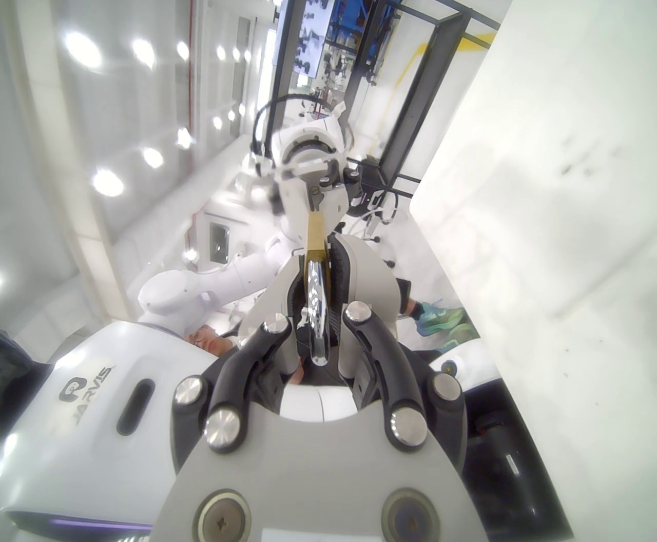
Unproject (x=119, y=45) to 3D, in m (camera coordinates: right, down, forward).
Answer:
(-2.413, -2.581, 2.692)

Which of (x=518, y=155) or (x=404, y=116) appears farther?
(x=404, y=116)

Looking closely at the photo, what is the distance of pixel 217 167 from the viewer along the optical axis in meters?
4.941

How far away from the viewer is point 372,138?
12.214 ft

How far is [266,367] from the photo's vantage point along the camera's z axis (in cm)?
7.8

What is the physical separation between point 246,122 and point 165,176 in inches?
93.02

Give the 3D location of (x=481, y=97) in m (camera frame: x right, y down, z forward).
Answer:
(0.274, -0.282, 0.403)

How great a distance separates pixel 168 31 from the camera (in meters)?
3.236

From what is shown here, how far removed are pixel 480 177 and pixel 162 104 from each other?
15.552 feet

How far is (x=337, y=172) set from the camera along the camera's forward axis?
0.214 metres

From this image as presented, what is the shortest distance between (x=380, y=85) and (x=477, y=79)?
396.4 cm

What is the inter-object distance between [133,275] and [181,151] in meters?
2.248

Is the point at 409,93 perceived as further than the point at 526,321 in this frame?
Yes

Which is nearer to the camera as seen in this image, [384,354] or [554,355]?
[384,354]

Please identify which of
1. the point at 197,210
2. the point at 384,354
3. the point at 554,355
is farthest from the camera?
the point at 197,210

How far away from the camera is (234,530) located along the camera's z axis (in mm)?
43

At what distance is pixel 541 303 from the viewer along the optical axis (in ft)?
0.789

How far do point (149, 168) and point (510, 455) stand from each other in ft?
15.803

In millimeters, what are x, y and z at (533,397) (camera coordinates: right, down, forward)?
(207, 132, 226)

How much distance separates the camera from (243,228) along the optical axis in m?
5.254

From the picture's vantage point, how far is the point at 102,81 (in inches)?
105.11

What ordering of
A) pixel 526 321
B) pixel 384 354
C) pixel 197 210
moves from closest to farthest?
pixel 384 354
pixel 526 321
pixel 197 210

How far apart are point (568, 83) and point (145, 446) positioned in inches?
25.32
